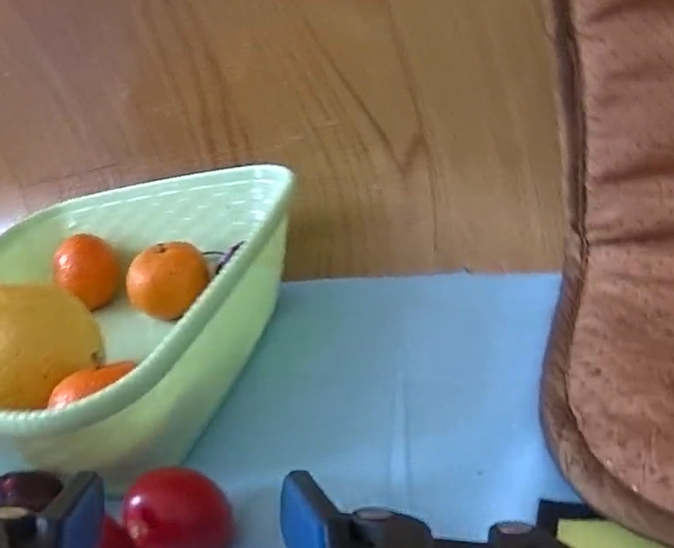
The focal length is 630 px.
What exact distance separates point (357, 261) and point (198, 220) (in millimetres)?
75

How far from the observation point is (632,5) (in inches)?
7.76

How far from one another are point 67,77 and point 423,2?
0.19m

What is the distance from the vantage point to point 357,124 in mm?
282

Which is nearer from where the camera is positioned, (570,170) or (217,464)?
(217,464)

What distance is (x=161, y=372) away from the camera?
6.23 inches

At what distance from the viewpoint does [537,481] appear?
157 mm

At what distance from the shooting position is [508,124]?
0.841 feet

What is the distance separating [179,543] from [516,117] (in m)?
0.20

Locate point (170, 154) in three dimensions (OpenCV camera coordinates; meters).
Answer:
(-0.084, -0.063, 0.322)

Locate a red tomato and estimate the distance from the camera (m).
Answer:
[177, 519], 0.149 m

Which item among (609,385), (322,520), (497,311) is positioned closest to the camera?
(322,520)

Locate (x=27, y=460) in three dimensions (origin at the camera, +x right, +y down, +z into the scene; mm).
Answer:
(-90, 55, 168)

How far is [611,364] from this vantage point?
0.18m

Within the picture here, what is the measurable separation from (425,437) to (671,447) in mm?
72

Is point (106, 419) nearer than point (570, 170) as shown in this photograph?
Yes

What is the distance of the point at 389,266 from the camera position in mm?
286

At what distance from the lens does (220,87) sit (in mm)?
289
